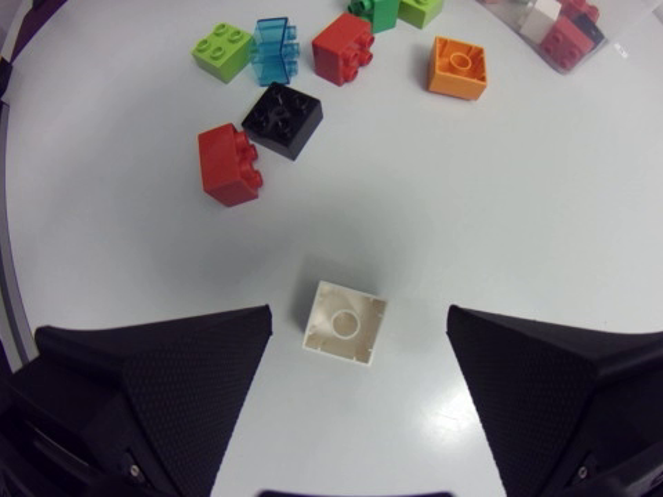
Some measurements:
Is the small white brick at pixel (346, 325) nearer the camera than the point at (416, 124), or is it the reverse?
[A] the point at (416, 124)
[B] the small white brick at pixel (346, 325)
=> [B] the small white brick at pixel (346, 325)
How far away from the viewer does the point at (225, 174) sit?
[A] 0.30 m
[B] 0.14 m
=> [B] 0.14 m
Please tell me the depth of the point at (278, 322) as seen from the camera.
[A] 0.08 m
[B] 0.04 m
[C] 0.31 m
[D] 0.16 m
=> [D] 0.16 m
Could you tell me how far apart the point at (148, 220) and the point at (390, 269) really are?
[A] 0.15 m
[B] 0.07 m
[C] 0.03 m
=> [A] 0.15 m
Please estimate how far the point at (254, 421) lies from the small white brick at pixel (346, 325).
[A] 0.15 m
[B] 0.46 m
[C] 0.26 m
[D] 0.08 m
=> [D] 0.08 m
Depth to the point at (254, 421), please.
[A] 0.34 m
[B] 0.23 m
[C] 0.15 m
=> [C] 0.15 m
